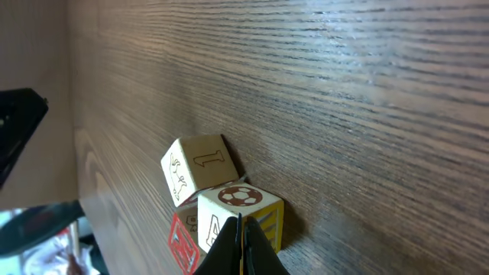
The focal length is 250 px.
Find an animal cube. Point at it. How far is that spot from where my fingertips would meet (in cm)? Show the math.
Where the fingertips would meet: pixel (241, 227), depth ≈ 9.5 cm
Animal cube: pixel (197, 165), depth ≈ 12.8 cm
Forward = object depth − fingertip depth = 12.8 − 9.5 = 3.3 cm
Right of the fingertips ≈ -2.3 cm
Down from the fingertips ≈ -2.0 cm
Straight-line distance = √(forward² + right² + down²) = √(3.3² + (-2.3)² + (-2.0)²) = 4.5 cm
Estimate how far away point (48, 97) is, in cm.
51.6
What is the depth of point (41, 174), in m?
0.550
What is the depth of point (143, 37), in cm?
21.3
